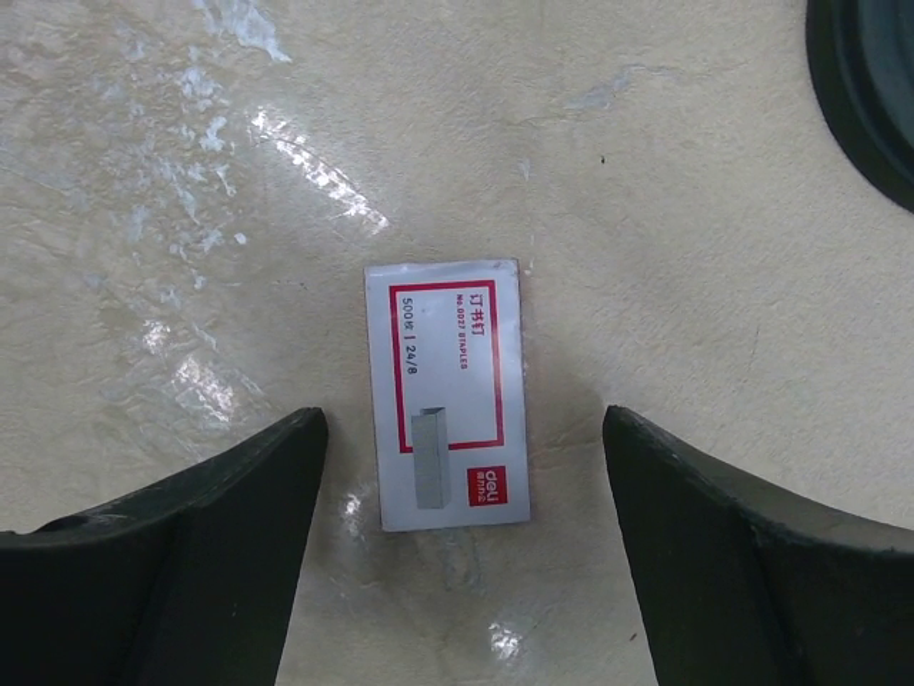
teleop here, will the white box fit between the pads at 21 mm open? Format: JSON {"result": false}
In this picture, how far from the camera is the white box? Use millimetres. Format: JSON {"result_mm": 144}
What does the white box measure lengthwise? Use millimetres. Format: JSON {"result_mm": 68}
